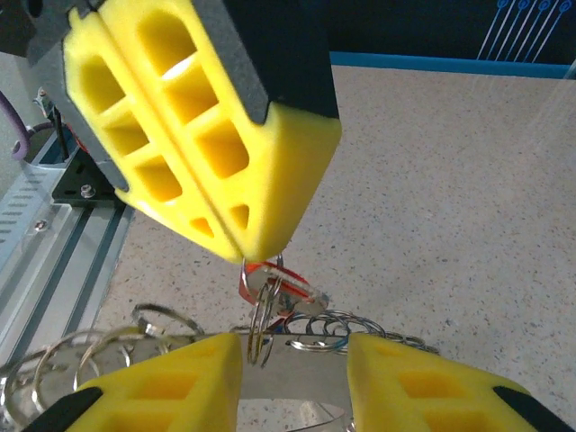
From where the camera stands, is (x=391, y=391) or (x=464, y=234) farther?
(x=464, y=234)

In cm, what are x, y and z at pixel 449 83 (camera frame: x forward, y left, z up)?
(57.2, -26.2, 22.3)

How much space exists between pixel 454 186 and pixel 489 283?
5.07 inches

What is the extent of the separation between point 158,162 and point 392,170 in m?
0.37

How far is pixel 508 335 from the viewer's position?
0.930 feet

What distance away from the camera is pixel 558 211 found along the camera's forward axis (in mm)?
386

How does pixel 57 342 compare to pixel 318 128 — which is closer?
pixel 318 128

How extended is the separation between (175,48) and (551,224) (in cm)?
42.7

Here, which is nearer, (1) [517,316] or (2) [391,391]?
(2) [391,391]

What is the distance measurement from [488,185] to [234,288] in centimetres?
31.3

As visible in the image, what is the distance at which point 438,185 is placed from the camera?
1.312 ft

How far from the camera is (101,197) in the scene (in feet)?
1.11

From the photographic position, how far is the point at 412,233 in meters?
0.35

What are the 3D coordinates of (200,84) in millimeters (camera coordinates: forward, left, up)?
(71, 18, 27)

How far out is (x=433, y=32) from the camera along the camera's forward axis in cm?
63.0

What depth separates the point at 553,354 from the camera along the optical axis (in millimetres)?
275

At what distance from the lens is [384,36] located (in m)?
0.63
